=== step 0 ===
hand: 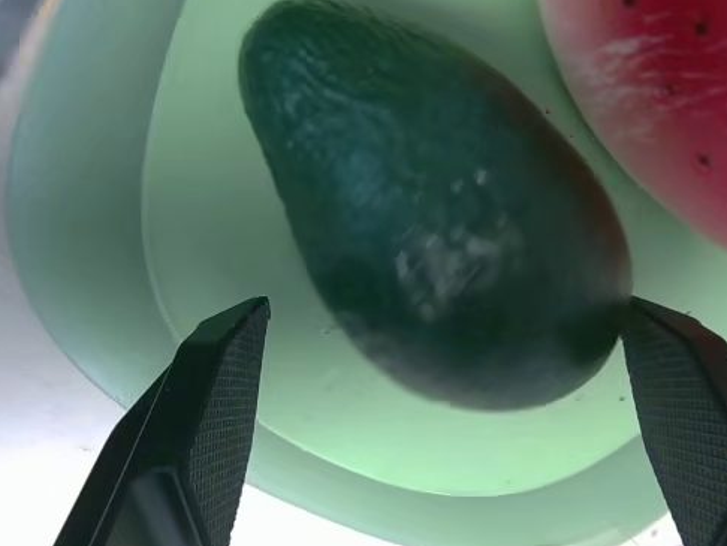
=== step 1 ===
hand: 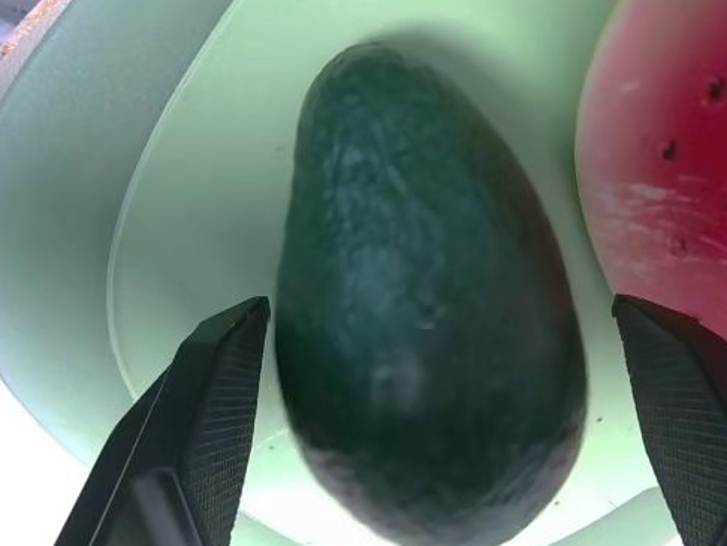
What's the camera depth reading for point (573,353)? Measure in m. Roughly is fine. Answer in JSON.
{"estimate_m": 0.11}
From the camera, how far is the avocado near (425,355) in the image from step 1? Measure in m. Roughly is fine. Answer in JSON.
{"estimate_m": 0.10}
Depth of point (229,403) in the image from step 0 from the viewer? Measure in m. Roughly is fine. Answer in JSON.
{"estimate_m": 0.10}
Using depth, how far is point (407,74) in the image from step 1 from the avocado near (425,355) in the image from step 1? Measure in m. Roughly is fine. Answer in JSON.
{"estimate_m": 0.05}
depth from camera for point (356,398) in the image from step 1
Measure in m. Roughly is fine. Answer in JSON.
{"estimate_m": 0.11}
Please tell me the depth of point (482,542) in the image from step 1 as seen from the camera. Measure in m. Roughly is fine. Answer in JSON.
{"estimate_m": 0.11}
